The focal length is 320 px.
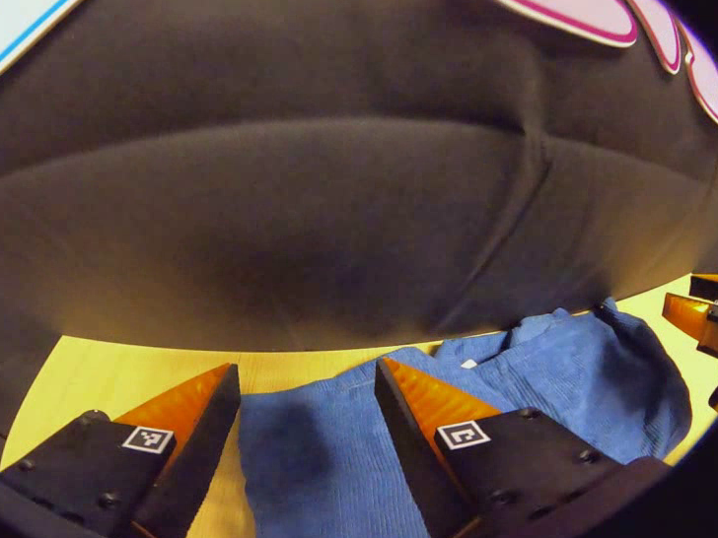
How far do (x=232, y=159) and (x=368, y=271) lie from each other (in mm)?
114

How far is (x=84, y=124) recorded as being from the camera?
0.09m

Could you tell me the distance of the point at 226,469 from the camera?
0.22 metres

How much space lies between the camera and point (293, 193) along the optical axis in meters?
0.14

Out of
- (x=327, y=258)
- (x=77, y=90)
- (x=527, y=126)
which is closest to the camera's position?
(x=77, y=90)

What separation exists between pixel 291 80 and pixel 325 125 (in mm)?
27

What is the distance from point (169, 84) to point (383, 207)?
0.12 meters

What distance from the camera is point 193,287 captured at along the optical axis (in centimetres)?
19.2

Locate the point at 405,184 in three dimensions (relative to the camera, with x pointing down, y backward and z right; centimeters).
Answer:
(-4.6, -14.9, 2.4)

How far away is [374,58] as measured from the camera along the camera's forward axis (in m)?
0.10

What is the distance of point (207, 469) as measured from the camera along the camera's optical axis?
86mm

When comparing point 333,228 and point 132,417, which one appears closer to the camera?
point 132,417

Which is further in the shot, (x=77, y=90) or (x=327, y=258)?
(x=327, y=258)

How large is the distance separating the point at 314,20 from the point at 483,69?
0.251ft

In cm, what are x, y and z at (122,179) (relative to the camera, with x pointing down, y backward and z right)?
(-5.0, -11.7, -11.5)

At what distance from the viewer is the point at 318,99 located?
109 mm

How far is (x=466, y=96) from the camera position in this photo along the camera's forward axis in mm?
116
